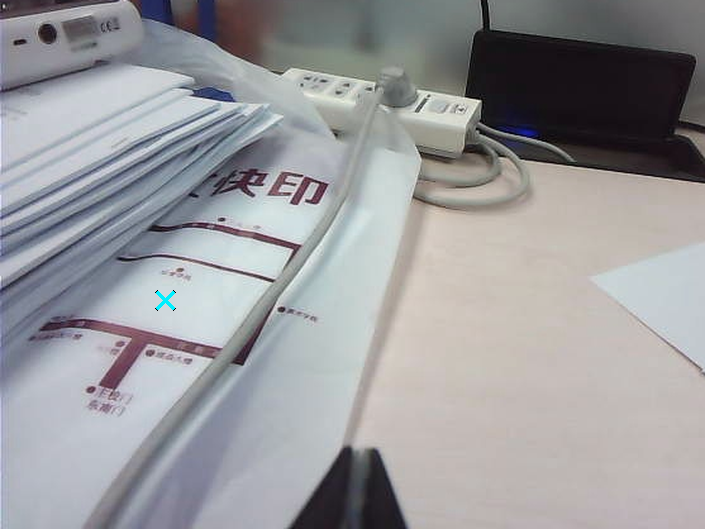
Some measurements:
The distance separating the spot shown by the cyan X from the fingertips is 0.236m.
